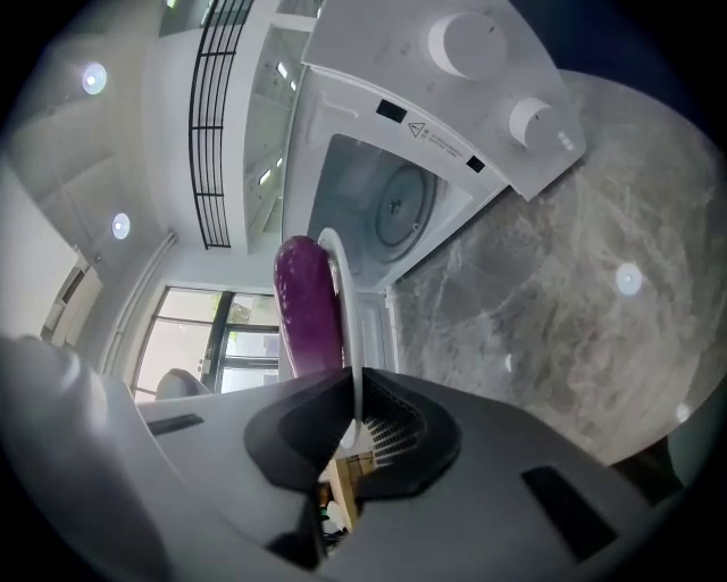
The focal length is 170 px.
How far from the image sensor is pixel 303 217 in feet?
0.620

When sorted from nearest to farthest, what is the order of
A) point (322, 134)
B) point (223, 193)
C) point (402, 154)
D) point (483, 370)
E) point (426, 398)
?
1. point (426, 398)
2. point (322, 134)
3. point (402, 154)
4. point (483, 370)
5. point (223, 193)

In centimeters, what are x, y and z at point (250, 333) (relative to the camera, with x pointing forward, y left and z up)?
(339.9, 250.0, -102.1)

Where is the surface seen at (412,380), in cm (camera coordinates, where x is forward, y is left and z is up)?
(8.3, -2.7, -4.9)

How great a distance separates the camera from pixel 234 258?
12.997ft

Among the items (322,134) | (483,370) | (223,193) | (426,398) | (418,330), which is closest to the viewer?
(426,398)

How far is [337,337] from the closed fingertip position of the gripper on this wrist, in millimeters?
24

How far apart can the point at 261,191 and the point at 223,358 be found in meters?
4.572

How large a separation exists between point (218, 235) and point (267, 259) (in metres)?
1.500

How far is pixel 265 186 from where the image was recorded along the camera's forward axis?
14.687ft

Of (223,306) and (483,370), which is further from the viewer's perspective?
(223,306)

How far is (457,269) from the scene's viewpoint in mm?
258

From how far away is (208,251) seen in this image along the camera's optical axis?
12.245 ft

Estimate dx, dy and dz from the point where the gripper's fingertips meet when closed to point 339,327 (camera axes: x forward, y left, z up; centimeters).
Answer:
(1.2, 0.9, 2.5)

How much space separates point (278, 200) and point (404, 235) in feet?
23.078

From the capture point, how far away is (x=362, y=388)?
97 millimetres

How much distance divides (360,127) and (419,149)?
0.058 metres

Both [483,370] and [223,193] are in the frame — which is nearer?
[483,370]

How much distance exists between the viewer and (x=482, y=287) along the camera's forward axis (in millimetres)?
216

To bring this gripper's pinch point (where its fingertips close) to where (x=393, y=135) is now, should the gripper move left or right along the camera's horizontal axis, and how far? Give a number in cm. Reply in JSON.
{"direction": "right", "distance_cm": 3.4}

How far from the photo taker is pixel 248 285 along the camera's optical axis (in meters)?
3.751

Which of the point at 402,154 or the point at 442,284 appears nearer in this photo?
the point at 402,154

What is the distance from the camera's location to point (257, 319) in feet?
12.105

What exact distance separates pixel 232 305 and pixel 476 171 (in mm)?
4825

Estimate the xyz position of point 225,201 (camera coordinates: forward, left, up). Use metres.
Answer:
(3.080, 3.123, 1.972)

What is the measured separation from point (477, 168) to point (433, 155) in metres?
0.057

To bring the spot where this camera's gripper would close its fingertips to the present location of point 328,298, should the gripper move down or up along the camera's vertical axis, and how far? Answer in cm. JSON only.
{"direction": "up", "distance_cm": 4.6}
